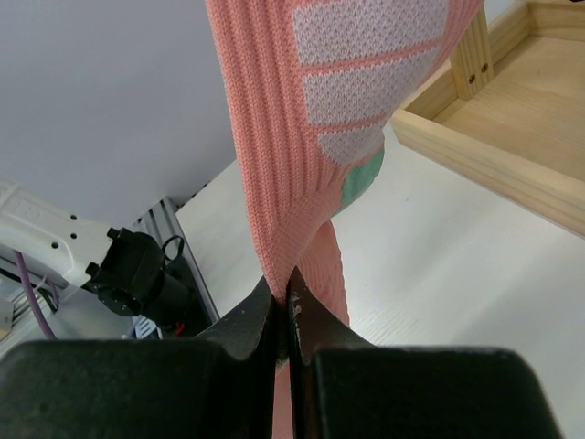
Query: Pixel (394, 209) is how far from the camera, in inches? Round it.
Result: 17
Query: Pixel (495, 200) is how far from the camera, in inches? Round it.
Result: 14
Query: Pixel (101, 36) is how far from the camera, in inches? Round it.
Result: 22
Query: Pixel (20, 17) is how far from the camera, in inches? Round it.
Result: 20
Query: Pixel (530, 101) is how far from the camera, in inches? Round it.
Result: 16
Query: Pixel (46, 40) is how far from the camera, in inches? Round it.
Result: 21
